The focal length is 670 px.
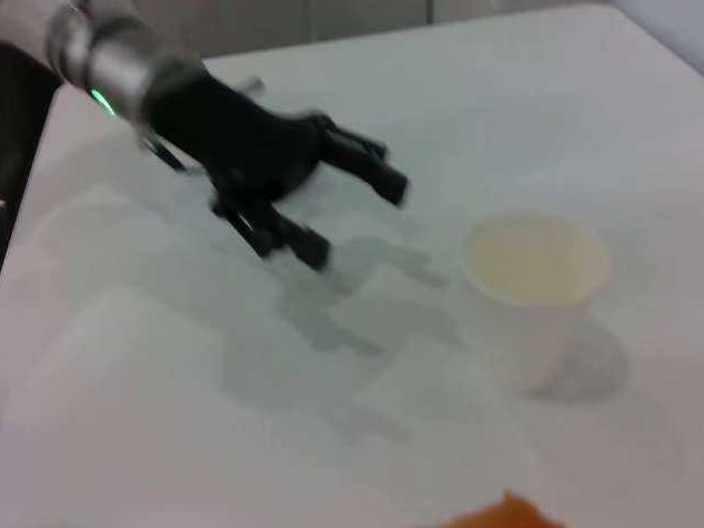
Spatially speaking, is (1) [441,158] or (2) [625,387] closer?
(2) [625,387]

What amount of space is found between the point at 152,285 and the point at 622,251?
32.9 centimetres

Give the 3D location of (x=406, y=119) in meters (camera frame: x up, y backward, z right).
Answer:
(0.134, -0.622, 0.051)

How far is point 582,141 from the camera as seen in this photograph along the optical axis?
1.897 feet

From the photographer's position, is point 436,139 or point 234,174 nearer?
point 234,174

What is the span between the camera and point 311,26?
66.95 inches

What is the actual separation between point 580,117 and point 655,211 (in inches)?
5.59

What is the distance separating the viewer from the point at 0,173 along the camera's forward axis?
1.536 metres

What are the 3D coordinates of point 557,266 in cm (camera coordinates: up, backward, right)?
(-0.2, -36.4, 11.1)

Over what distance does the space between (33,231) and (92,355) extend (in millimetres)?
154

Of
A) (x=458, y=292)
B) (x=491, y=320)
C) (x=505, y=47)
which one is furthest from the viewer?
(x=505, y=47)

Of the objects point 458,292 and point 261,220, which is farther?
point 458,292

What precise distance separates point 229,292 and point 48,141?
0.291m

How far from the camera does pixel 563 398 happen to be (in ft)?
1.254

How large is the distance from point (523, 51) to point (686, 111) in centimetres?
18.2

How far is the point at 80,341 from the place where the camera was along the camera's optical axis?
43.6 centimetres

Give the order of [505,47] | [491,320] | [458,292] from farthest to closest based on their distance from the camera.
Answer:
[505,47] → [458,292] → [491,320]

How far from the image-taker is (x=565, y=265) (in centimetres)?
36.1

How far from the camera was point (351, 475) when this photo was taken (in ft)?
1.160

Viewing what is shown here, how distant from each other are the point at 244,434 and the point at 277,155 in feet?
0.510

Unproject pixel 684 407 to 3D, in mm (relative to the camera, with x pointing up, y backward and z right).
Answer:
(-80, -373, 184)

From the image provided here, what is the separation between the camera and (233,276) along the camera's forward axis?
474mm

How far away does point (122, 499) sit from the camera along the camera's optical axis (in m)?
0.351
